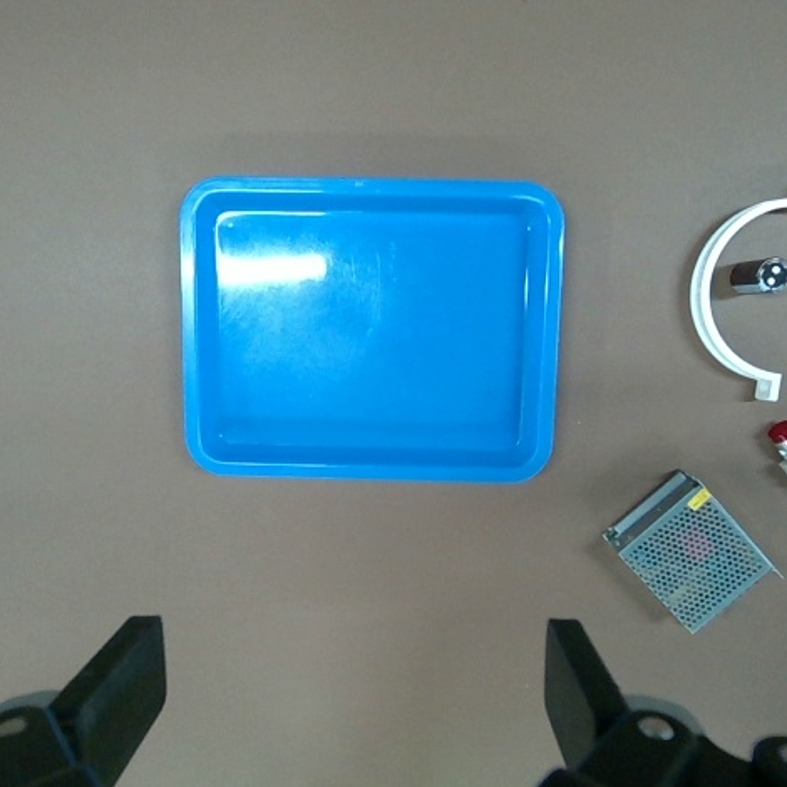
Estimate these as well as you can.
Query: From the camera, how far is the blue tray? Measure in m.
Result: 0.602 m
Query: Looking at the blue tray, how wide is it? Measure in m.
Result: 0.335 m
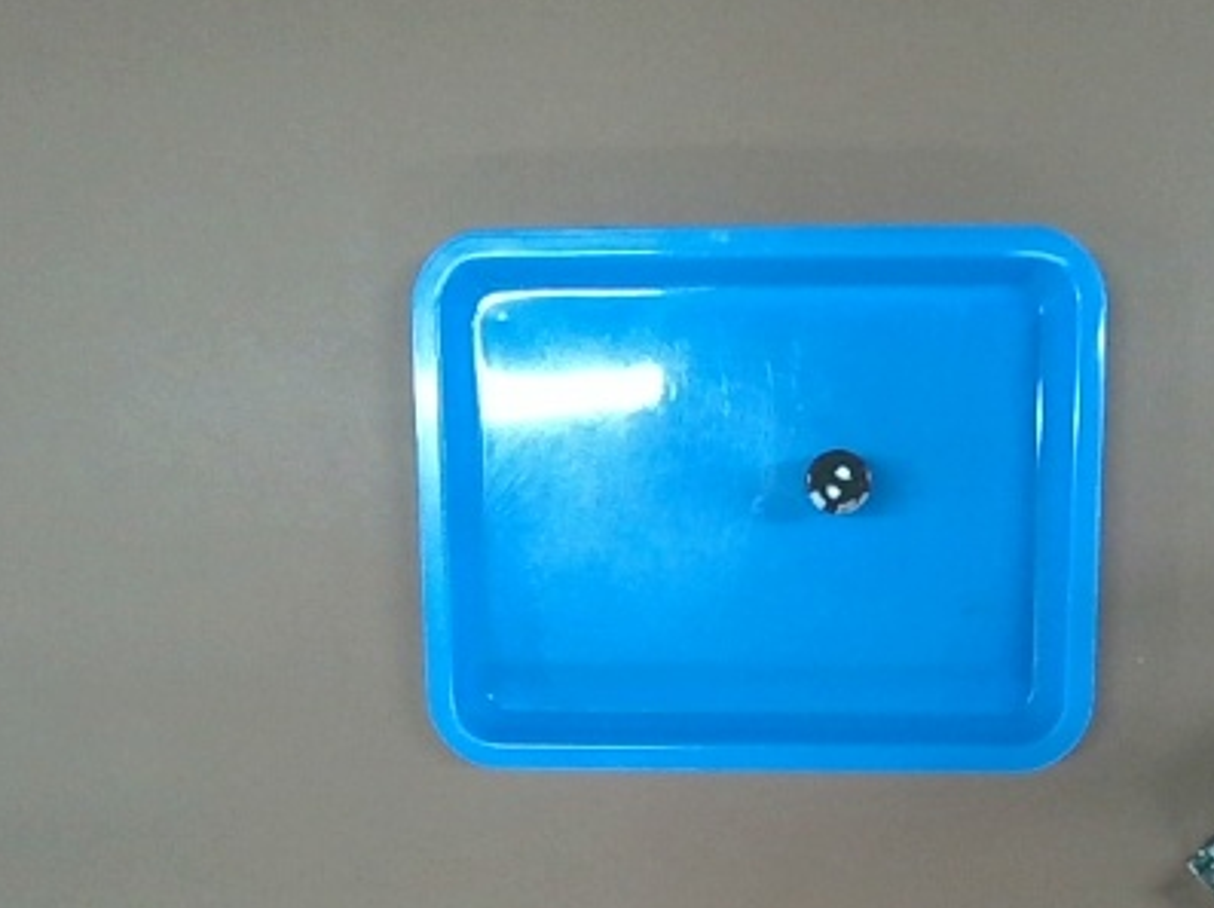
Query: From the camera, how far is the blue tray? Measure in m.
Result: 0.617 m
